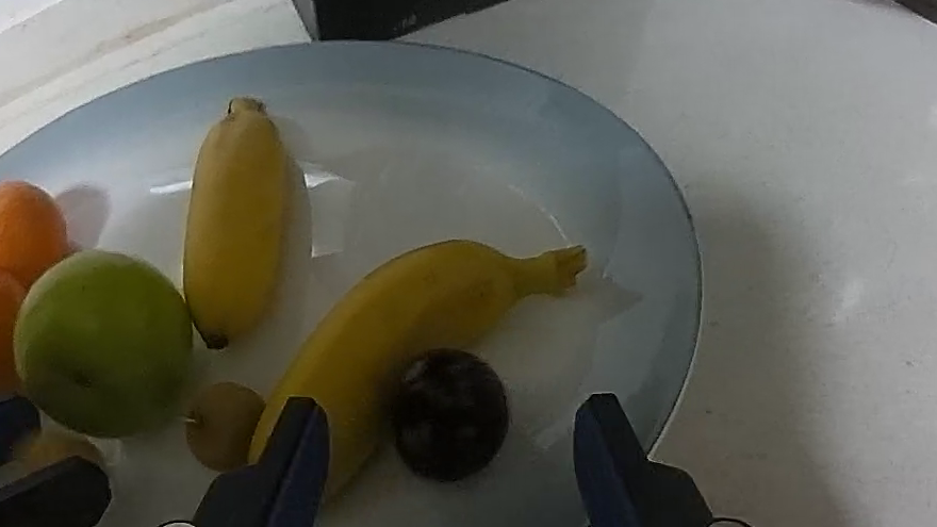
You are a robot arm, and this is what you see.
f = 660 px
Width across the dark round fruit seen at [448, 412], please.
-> 2.6 centimeters
